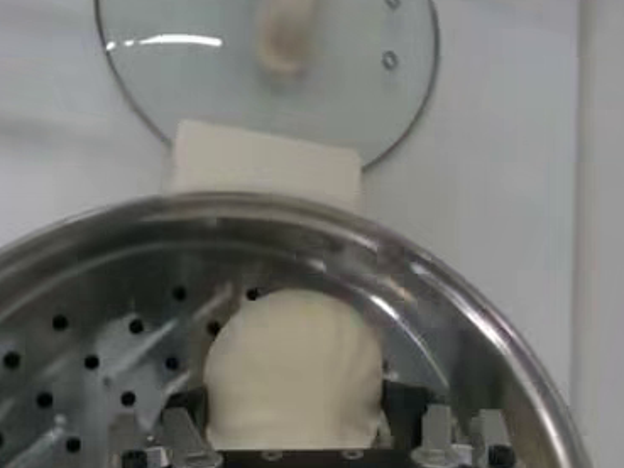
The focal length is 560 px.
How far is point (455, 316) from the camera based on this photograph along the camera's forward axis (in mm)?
232

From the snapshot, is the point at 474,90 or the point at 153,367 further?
the point at 474,90

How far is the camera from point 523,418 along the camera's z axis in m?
0.233

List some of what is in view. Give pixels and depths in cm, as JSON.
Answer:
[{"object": "bun", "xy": [291, 364], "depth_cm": 22.3}]

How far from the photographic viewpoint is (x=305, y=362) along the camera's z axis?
8.81 inches

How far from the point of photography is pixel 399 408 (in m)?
0.205

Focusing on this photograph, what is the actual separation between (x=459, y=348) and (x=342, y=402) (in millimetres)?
62

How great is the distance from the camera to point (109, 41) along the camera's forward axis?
16.30 inches

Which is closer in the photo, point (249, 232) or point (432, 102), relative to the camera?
point (249, 232)

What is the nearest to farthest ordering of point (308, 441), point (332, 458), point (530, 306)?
point (332, 458) → point (308, 441) → point (530, 306)

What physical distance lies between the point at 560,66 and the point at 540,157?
0.304 ft

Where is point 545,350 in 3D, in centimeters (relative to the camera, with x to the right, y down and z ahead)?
(19.5, 9.8, 47.6)

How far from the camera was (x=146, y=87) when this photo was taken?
0.415 m

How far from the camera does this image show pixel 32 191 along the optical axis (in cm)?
37.9

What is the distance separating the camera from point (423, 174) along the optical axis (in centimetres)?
47.1

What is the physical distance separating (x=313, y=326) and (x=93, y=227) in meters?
0.097

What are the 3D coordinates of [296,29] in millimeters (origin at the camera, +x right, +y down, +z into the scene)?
(-11, -143, 402)

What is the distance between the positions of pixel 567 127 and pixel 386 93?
17.7 cm
